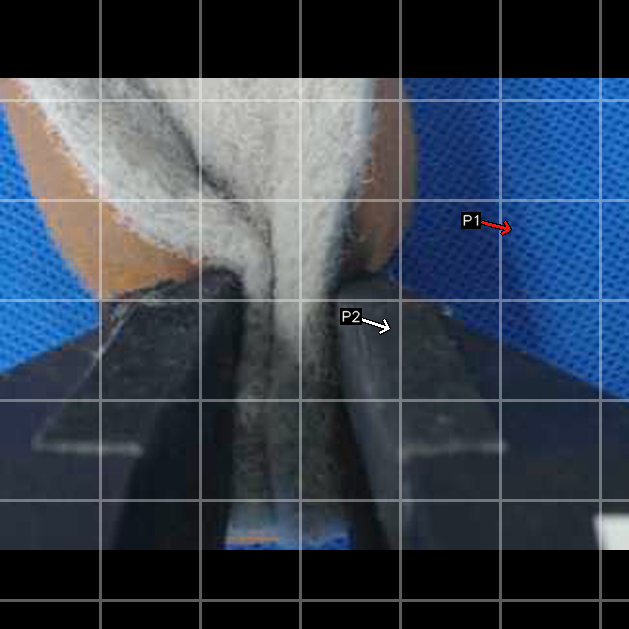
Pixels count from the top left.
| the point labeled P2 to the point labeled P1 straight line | 0.071 meters. |
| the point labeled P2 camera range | 0.115 meters. |
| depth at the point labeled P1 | 0.181 meters. |
